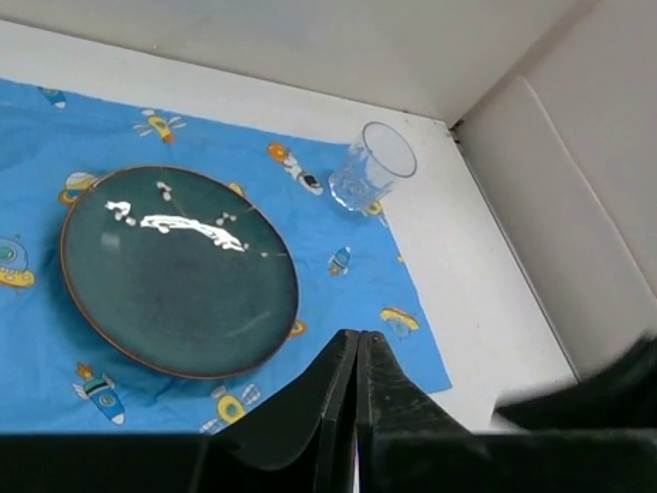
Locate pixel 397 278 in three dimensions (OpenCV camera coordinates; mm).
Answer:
(89, 42, 699)

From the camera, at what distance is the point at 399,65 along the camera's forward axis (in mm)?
834

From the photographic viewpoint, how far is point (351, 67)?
0.800 meters

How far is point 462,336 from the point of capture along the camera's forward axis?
0.714 m

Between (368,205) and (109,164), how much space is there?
0.311 m

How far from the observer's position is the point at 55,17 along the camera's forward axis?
0.589 meters

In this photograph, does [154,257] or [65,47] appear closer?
[154,257]

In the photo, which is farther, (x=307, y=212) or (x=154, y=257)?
(x=307, y=212)

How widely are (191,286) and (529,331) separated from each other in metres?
0.533

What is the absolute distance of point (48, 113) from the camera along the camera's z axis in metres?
0.537

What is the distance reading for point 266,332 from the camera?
520 millimetres

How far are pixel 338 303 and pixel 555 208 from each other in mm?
490

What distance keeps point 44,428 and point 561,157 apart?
32.44 inches

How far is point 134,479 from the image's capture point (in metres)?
0.033

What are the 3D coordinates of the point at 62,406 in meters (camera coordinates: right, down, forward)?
(-0.191, 0.116, 0.408)

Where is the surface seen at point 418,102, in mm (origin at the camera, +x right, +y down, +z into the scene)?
(153, -241, 932)

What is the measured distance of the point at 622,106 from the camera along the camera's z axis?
0.825 m

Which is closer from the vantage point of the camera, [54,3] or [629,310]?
[54,3]

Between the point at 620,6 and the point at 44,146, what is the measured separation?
32.00 inches

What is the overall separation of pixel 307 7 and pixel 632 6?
0.505 metres

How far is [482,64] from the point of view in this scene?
0.905 m

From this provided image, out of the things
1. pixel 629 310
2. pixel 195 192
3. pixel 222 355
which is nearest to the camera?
pixel 222 355

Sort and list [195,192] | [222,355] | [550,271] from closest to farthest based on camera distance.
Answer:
[222,355] < [195,192] < [550,271]
